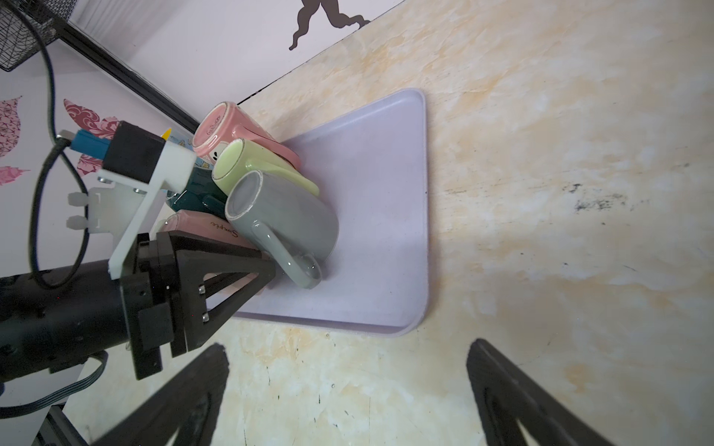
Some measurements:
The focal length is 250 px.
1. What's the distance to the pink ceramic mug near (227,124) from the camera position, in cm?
About 32.3 cm
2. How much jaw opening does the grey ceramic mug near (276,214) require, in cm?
About 7.4 cm
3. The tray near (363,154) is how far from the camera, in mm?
About 330 mm
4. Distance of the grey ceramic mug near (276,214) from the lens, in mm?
About 238 mm
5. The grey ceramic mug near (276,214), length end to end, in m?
About 0.120 m
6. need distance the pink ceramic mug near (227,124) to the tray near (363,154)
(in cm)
About 17.9 cm
